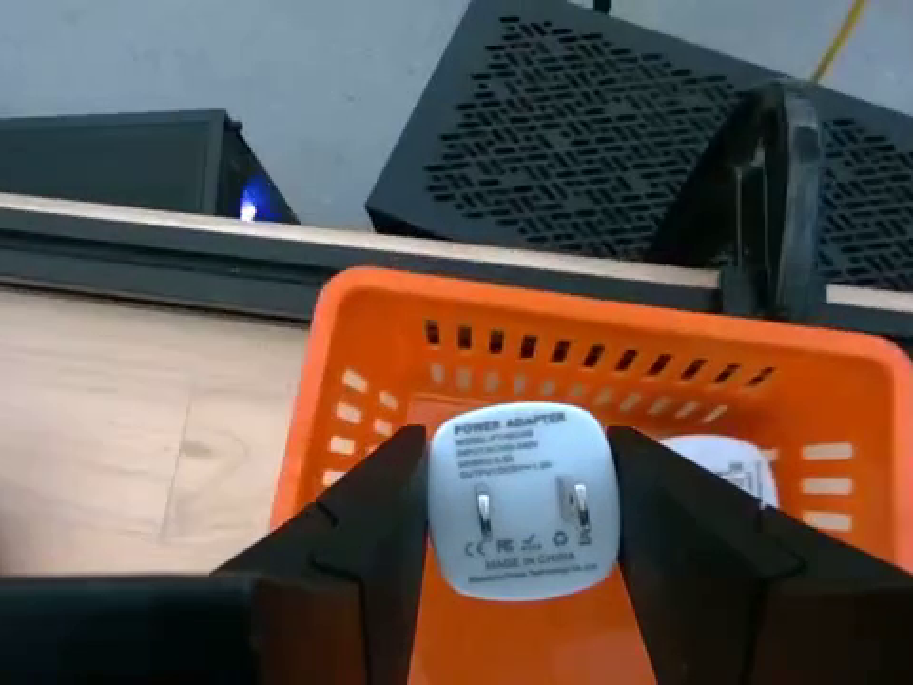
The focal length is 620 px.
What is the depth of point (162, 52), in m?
1.171
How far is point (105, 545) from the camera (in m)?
0.168
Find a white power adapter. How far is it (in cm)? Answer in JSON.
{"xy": [524, 499], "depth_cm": 9.1}
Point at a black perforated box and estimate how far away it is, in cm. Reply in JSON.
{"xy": [607, 132], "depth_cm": 47.9}
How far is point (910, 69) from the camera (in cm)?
105.3
